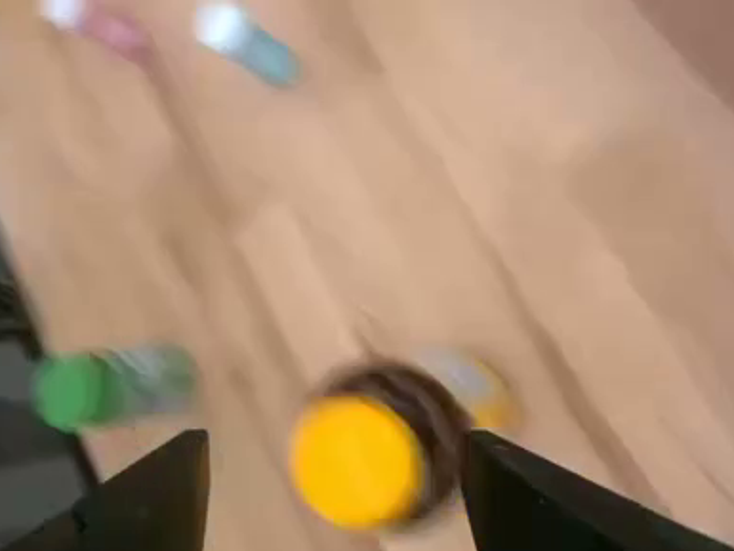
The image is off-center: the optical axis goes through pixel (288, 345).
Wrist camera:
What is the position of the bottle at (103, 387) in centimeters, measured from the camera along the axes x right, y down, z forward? (-10.2, 2.3, 35.9)
